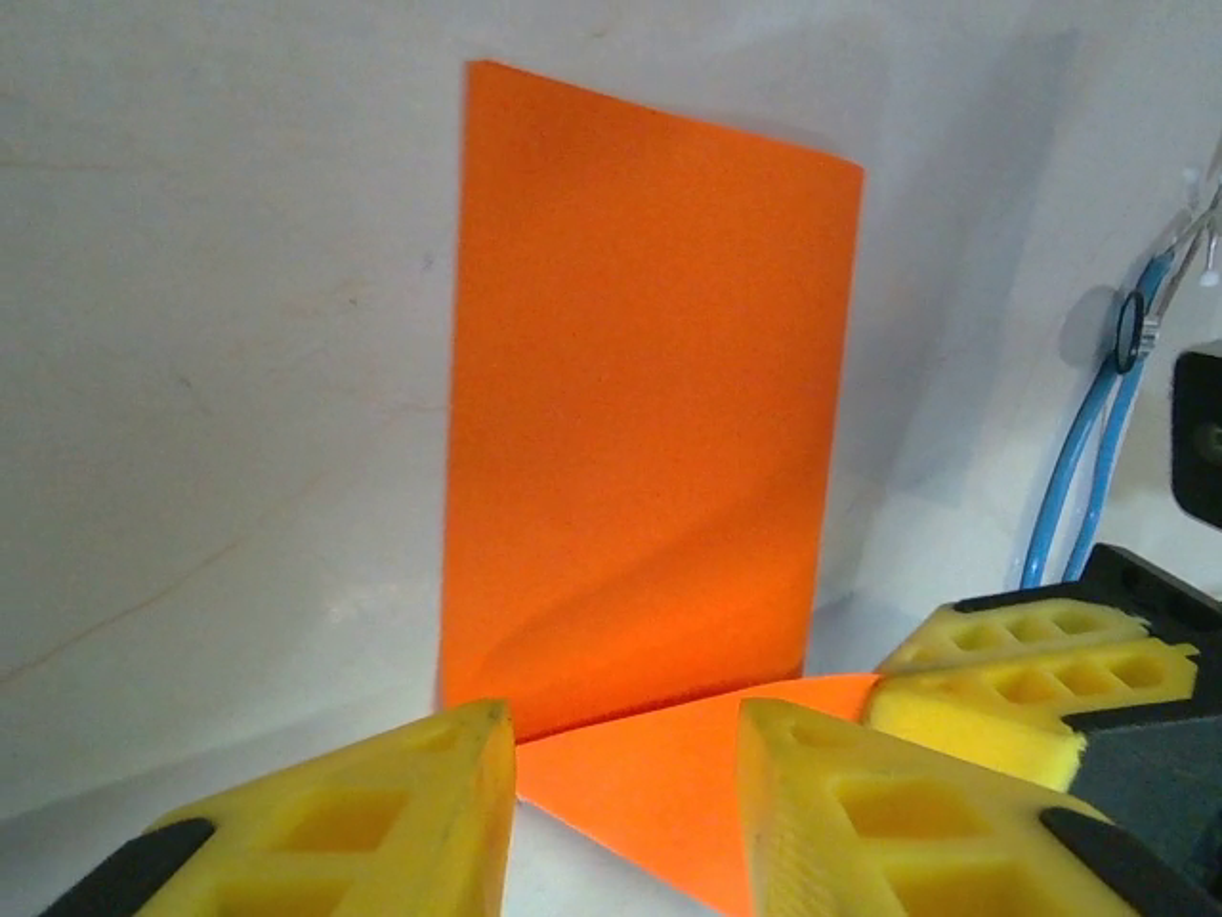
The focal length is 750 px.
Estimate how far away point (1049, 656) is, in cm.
15.9
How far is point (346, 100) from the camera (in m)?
0.082
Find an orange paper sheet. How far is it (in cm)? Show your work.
Location: (640, 402)
Opposite edges: (632, 713), (665, 112)
Apparent size = √((665 - 632)² + (713 - 112)²) = 602 px
Physical size ≈ 11.7 cm
Depth = focal length · physical size / apparent size = 750 · 11.7 / 602 = 14.6 cm
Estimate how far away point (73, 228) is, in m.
0.068
